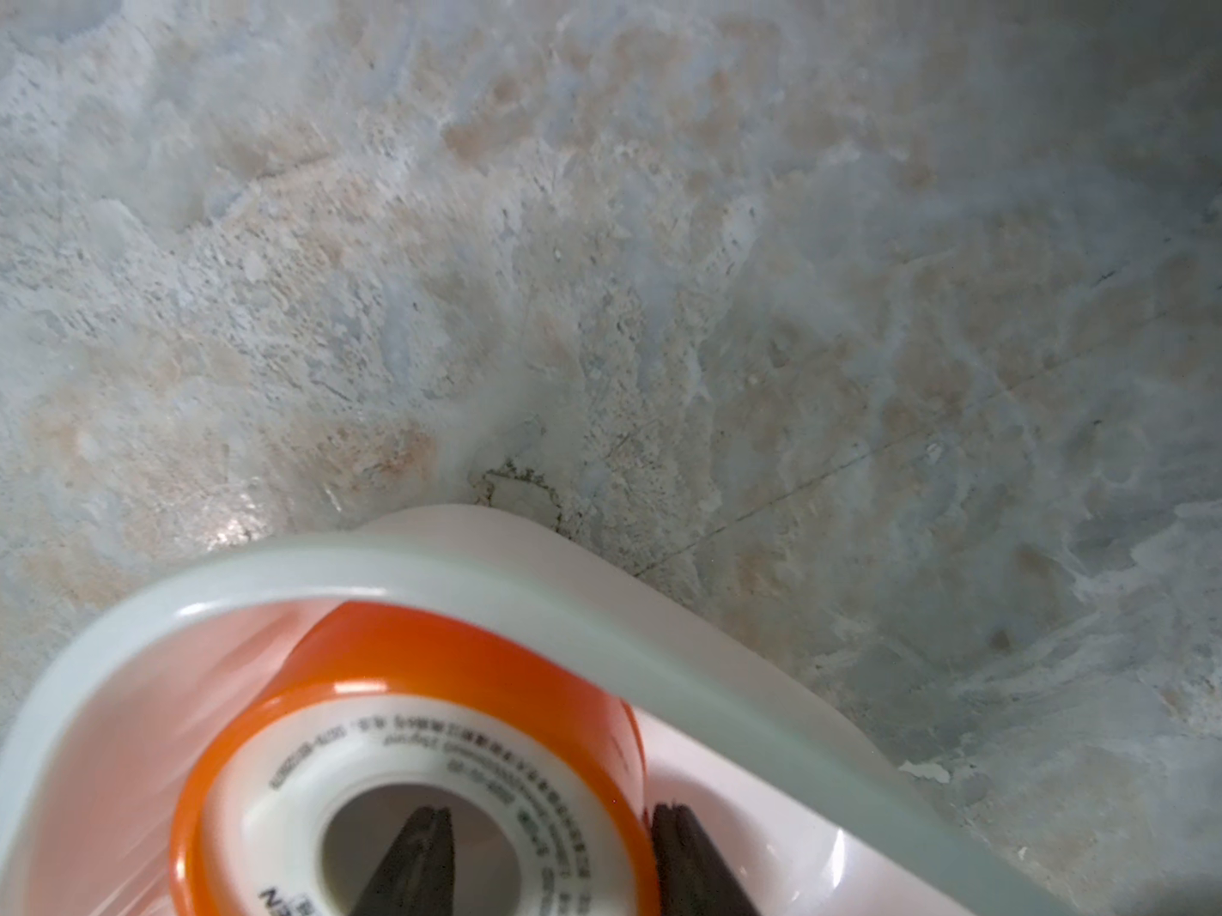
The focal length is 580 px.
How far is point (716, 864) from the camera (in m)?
0.080
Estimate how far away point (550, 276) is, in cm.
11.3
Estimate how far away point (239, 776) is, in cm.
7.7
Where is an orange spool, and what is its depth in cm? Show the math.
Location: (404, 702)
Edge pixels: (176, 811), (642, 820)
Span in pixels = √((642 − 176)² + (820 − 811)²) = 466 px
Physical span ≈ 6.3 cm
Depth = focal length × physical span / span in pixels = 580 × 6.3 / 466 = 7.8 cm
